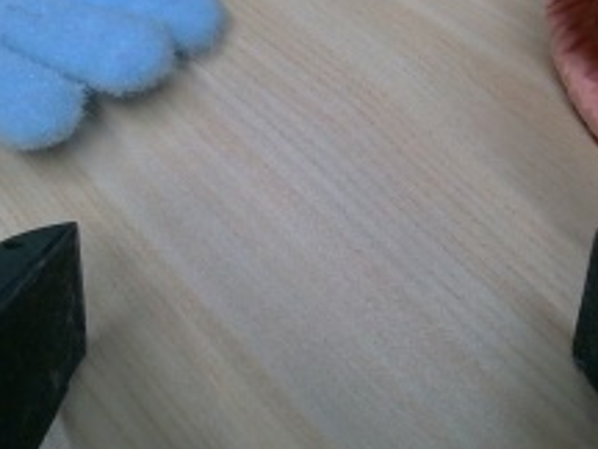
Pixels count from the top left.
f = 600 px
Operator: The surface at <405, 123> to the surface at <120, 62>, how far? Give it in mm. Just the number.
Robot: 59
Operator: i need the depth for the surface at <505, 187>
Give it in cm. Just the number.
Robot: 11.8
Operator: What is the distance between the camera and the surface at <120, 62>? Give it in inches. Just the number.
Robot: 4.6
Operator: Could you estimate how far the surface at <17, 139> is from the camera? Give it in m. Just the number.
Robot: 0.107
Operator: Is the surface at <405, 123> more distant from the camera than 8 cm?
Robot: Yep.
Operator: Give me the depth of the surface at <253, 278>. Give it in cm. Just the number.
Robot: 10.8
